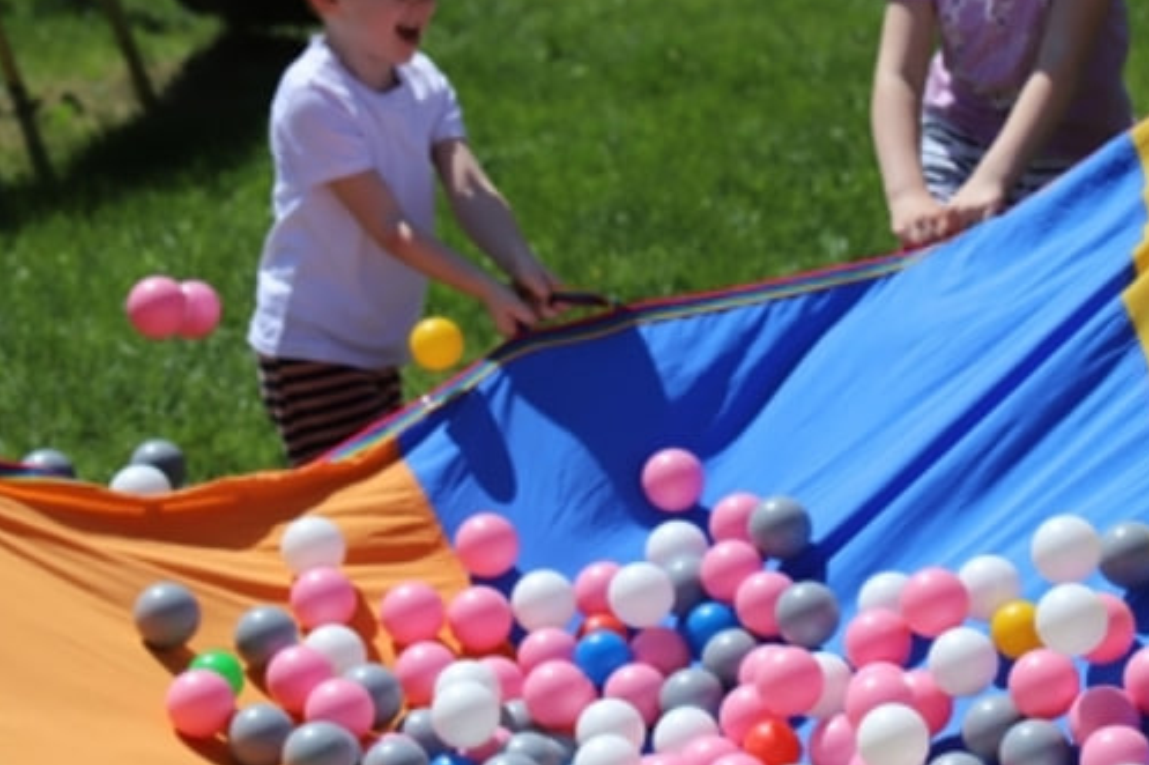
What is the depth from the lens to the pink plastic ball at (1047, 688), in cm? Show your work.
Edge pixels: (1007, 683), (1079, 683)
Physical size across the view ≈ 9.0 cm
Size in pixels = 1079 − 1007 = 72 px
Focal length ≈ 2420 px
Distance from the camera = focal length × physical size ÷ size in pixels = 2420 × 9.0 ÷ 72 = 302.5 cm
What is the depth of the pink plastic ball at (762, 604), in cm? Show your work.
Edge pixels: (775, 571), (758, 636)
Physical size across the view ≈ 9.5 cm
Size in pixels = √((775 − 758)² + (636 − 571)²) = 67 px
Distance from the camera = focal length × physical size ÷ size in pixels = 2420 × 9.5 ÷ 67 = 343.1 cm
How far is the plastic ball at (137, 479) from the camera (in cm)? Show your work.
Edge pixels: (109, 482), (171, 482)
Physical size across the view ≈ 9.5 cm
Size in pixels = 171 − 109 = 62 px
Distance from the camera = focal length × physical size ÷ size in pixels = 2420 × 9.5 ÷ 62 = 370.8 cm
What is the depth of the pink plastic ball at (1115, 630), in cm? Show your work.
Edge pixels: (1116, 594), (1099, 665)
Physical size across the view ≈ 9.3 cm
Size in pixels = √((1116 − 1099)² + (665 − 594)²) = 73 px
Distance from the camera = focal length × physical size ÷ size in pixels = 2420 × 9.3 ÷ 73 = 308.3 cm
